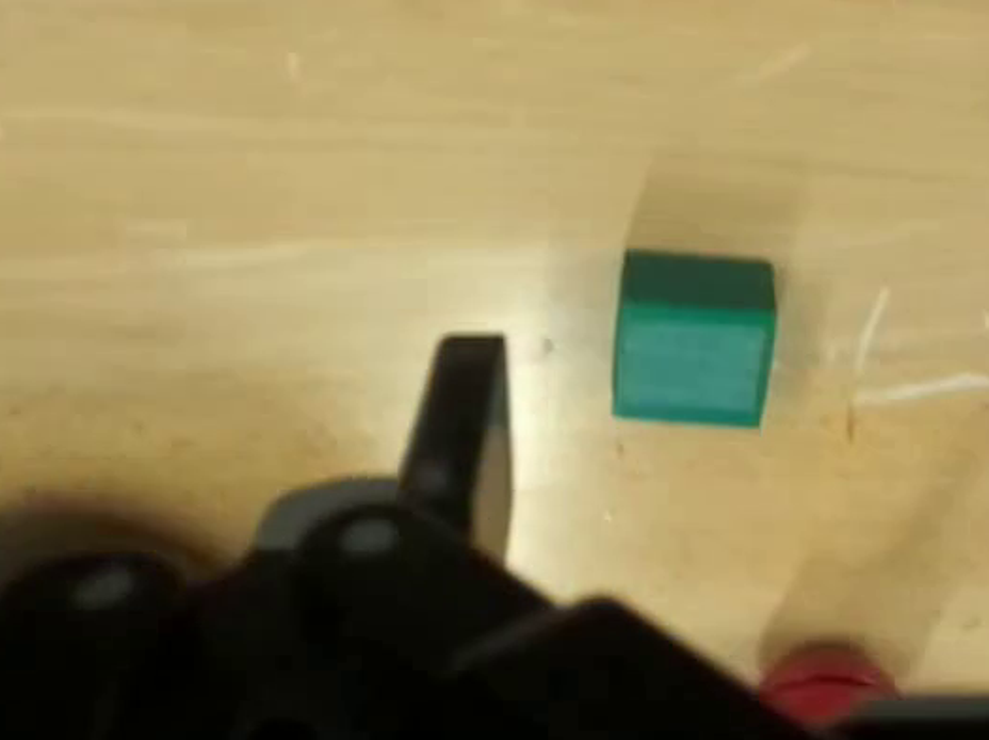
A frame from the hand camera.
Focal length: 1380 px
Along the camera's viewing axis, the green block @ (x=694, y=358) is 34.0cm out.
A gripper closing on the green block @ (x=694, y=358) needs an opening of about 3.9cm.
